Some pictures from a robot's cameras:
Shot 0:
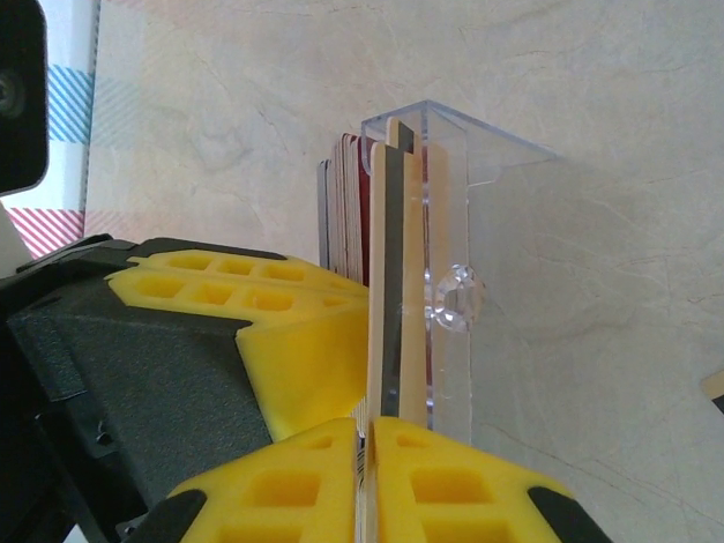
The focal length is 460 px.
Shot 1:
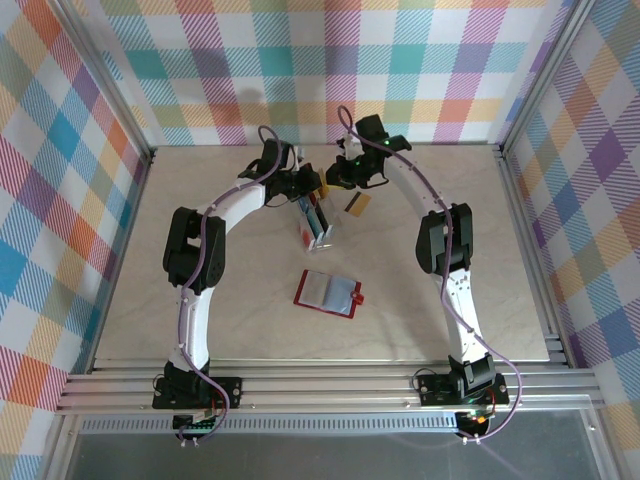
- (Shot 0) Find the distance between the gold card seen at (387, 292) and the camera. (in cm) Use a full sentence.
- Measured from the camera, the gold card seen at (387, 292) is 9.3 centimeters away.
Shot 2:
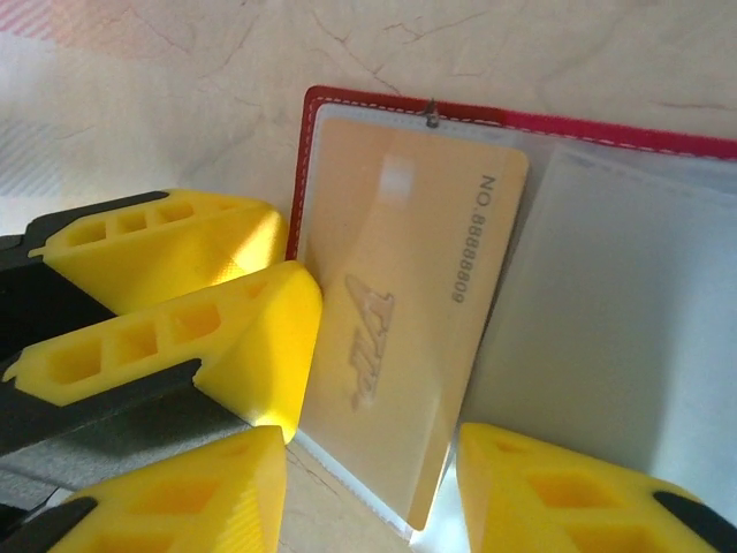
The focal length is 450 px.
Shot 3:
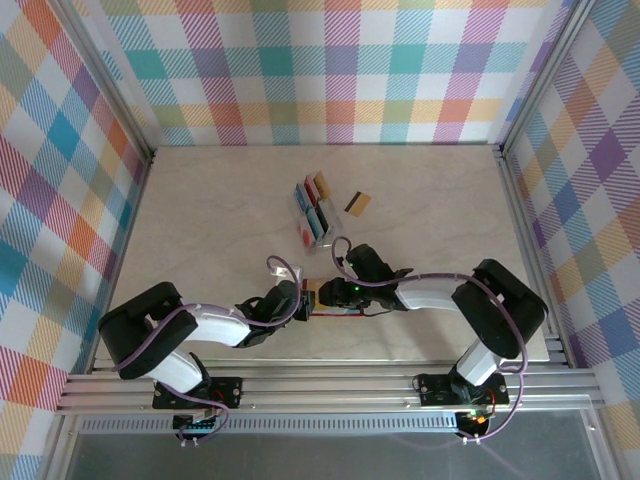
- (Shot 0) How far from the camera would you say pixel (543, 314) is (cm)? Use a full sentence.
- The z-distance from the camera to pixel (543, 314) is 19.3 centimeters.
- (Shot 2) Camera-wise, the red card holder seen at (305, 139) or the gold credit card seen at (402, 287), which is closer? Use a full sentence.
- Of the red card holder seen at (305, 139) and the gold credit card seen at (402, 287), the shallower in depth is the gold credit card.
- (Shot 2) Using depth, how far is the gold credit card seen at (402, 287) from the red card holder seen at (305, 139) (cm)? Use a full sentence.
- A string stretched from the gold credit card seen at (402, 287) to the red card holder seen at (305, 139) would measure 5.4 centimeters.
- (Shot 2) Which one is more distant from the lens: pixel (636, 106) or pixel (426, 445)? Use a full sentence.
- Comparing pixel (426, 445) and pixel (636, 106), the more distant object is pixel (426, 445).
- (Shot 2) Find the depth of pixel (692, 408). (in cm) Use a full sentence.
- The range from the camera to pixel (692, 408) is 7.0 centimeters.
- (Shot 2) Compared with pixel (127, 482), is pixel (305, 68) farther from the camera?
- Yep.
